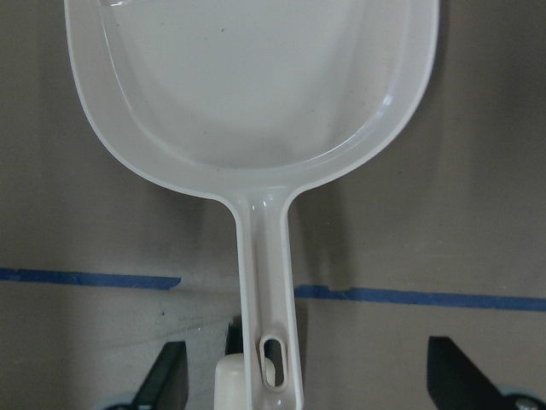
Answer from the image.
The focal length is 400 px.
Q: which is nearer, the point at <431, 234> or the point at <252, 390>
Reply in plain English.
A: The point at <252, 390> is closer.
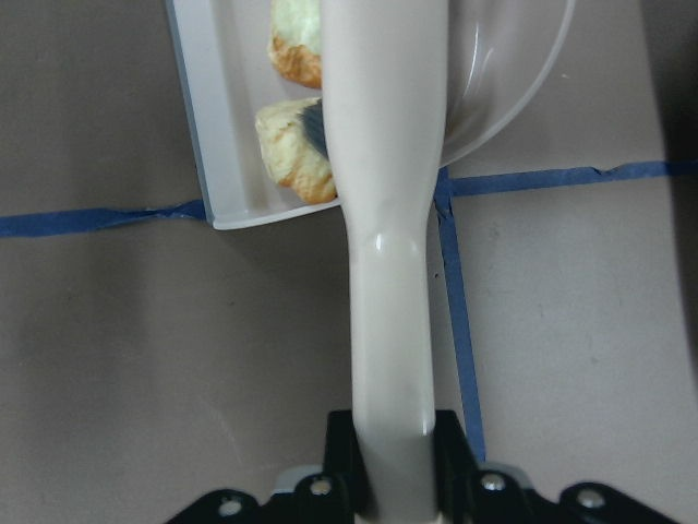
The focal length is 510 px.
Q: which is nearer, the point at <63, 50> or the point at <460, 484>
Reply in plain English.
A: The point at <460, 484> is closer.
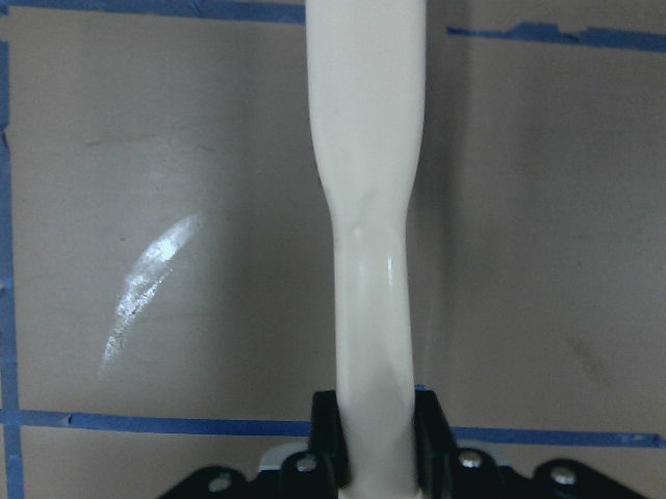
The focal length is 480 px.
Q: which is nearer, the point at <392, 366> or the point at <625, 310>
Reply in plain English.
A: The point at <392, 366> is closer.
